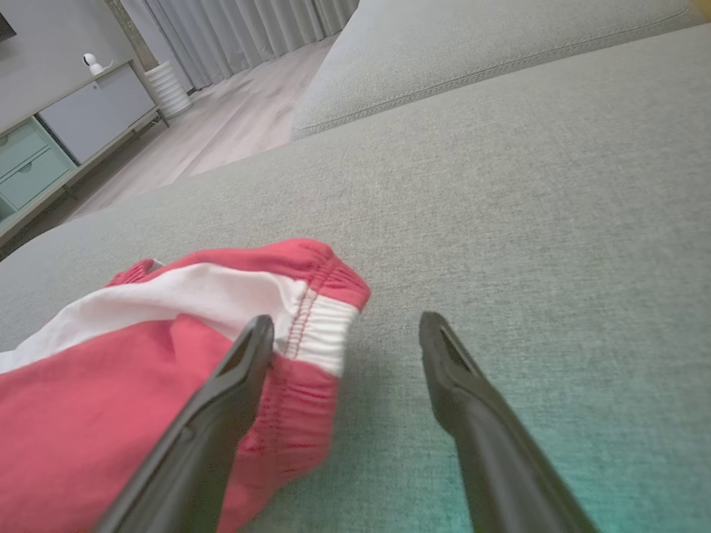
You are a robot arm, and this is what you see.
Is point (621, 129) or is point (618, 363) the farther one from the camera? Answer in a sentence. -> Point (621, 129), it's more distant.
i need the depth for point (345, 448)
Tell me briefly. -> About 11.9 cm.
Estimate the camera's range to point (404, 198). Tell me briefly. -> Looks like 20.7 cm.
